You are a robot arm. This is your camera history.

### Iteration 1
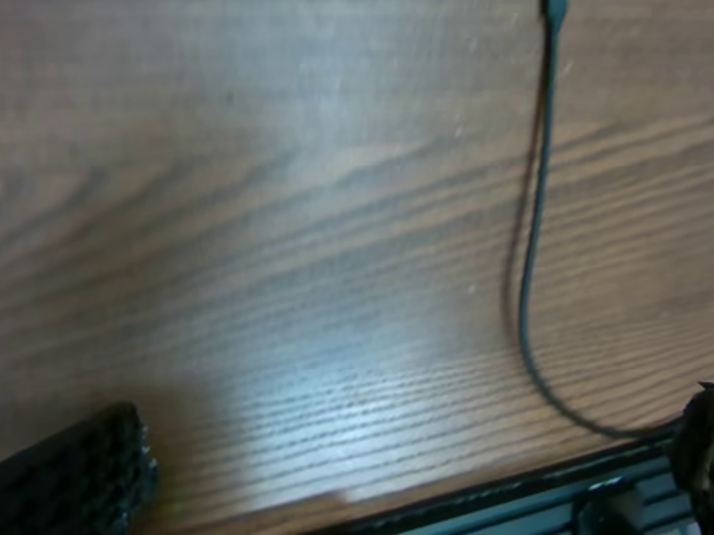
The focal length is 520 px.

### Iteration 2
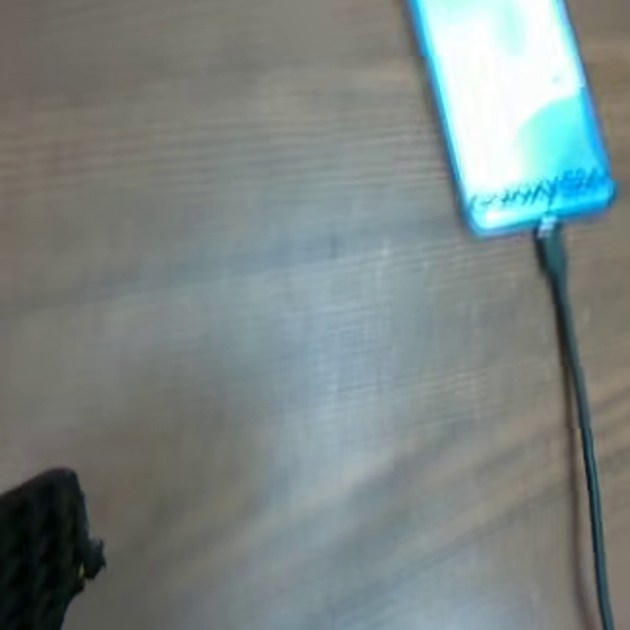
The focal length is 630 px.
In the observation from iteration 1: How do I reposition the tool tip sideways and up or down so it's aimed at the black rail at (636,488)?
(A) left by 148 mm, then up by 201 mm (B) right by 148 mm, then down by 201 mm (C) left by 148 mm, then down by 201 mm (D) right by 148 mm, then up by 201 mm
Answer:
(B)
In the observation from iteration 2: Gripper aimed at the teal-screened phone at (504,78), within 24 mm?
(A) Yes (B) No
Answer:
(B)
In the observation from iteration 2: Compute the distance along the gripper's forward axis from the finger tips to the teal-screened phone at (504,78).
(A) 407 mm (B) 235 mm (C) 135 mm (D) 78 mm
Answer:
(B)
